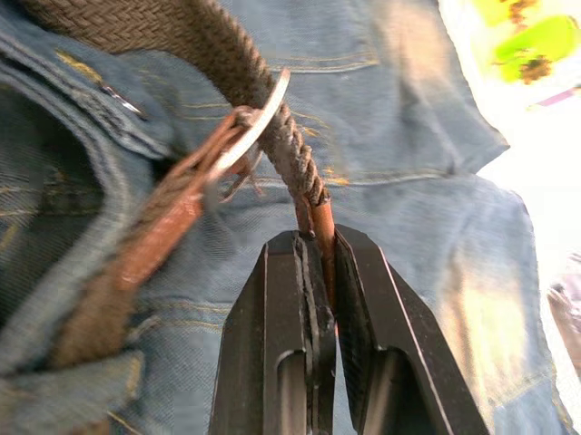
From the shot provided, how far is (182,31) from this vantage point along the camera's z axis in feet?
0.422

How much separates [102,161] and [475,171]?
12.59 inches

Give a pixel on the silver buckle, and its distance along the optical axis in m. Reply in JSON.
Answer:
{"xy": [259, 117], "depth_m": 0.087}

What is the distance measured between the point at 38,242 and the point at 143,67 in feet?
0.270

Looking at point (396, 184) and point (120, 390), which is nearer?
point (120, 390)

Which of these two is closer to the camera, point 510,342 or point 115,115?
point 115,115

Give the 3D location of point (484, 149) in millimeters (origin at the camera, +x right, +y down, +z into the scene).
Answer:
(196, -67, 361)

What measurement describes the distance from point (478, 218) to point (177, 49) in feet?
0.804

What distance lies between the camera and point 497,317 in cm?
28.0

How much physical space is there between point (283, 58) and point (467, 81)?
0.972 feet

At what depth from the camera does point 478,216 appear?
0.904 ft

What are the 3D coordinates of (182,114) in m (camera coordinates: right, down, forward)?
(-0.047, -0.043, 0.153)

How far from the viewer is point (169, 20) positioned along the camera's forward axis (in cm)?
13.0

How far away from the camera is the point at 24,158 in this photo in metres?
0.107

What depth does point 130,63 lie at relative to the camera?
5.50 inches

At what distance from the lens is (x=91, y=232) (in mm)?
103

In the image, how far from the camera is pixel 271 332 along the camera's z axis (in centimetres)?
6.0
